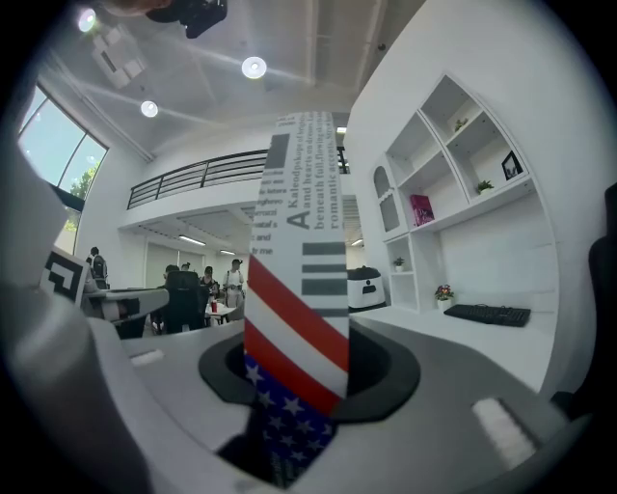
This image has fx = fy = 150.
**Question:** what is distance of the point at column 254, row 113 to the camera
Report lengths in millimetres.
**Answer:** Measured from the camera, the point at column 254, row 113 is 2630 millimetres away.

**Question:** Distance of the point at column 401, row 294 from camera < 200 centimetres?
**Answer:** yes

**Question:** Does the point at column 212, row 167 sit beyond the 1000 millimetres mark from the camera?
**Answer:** yes

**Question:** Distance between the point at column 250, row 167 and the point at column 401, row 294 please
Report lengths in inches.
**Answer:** The point at column 401, row 294 lies at a distance from the point at column 250, row 167 of about 129.2 inches.

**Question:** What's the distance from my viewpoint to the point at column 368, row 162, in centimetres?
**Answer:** From where the picture was taken, the point at column 368, row 162 is about 173.5 centimetres away.

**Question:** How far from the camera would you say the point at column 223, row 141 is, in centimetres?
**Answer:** Seen from the camera, the point at column 223, row 141 lies at a depth of 282.6 centimetres.

